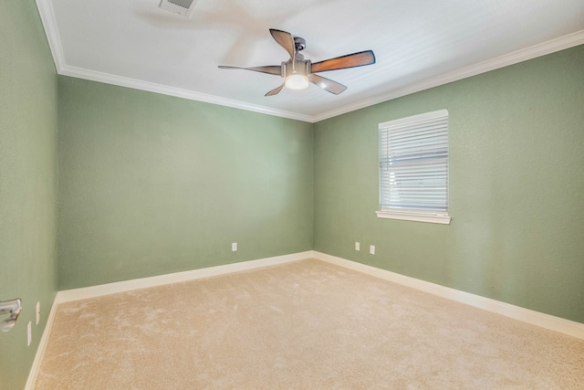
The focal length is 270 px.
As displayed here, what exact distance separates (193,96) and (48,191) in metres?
1.99

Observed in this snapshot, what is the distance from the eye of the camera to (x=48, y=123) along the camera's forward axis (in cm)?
239

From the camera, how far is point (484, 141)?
283 cm

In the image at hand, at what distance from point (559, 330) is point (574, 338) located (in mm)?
100

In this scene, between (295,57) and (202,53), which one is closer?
(295,57)

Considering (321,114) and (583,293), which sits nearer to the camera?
(583,293)

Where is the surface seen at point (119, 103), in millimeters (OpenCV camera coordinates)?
(-2032, -1072, 3230)

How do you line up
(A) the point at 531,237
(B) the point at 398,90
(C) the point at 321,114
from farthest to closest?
(C) the point at 321,114
(B) the point at 398,90
(A) the point at 531,237

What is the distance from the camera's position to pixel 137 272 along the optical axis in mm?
3340

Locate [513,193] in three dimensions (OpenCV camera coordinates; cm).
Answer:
(212, -2, 264)

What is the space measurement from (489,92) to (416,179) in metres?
1.16

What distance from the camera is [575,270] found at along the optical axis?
2314 mm

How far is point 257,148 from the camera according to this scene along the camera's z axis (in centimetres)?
430

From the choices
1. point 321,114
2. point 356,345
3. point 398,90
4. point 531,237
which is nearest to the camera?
point 356,345

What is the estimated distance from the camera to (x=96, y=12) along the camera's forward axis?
2.02 metres

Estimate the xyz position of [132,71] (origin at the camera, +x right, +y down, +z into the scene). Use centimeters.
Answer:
(-175, -135, 302)

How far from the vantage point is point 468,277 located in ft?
9.64

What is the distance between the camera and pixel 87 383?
1.72 meters

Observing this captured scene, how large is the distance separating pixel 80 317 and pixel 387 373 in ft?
8.95

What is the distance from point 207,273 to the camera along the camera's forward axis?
381 centimetres

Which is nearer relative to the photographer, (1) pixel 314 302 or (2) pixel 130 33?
(2) pixel 130 33

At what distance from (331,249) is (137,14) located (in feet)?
12.6

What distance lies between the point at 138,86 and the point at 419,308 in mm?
4040
